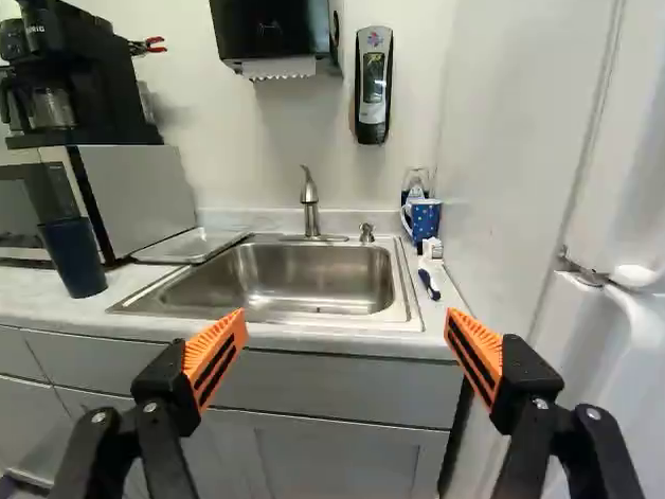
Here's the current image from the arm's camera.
The depth offset of the spot at (197, 144) relative to the spot at (115, 101) is 10.1 inches.
The direct distance between the spot at (58, 106) and the spot at (426, 84) works out to 42.1 inches.
The vector from the spot at (115, 101) to the spot at (328, 331) has a length of 34.1 inches.
Depth comparison of the spot at (630, 331) and the spot at (426, 84): the farther is the spot at (426, 84).
The spot at (324, 211) has a depth from the camera of 38.2 inches.
The 3D distance between the spot at (630, 331) and the spot at (324, 211) comes to 33.8 inches.
Relative to the camera, the spot at (328, 331) sits at a depth of 17.2 inches.
The spot at (58, 106) appears at a camera distance of 28.8 inches.
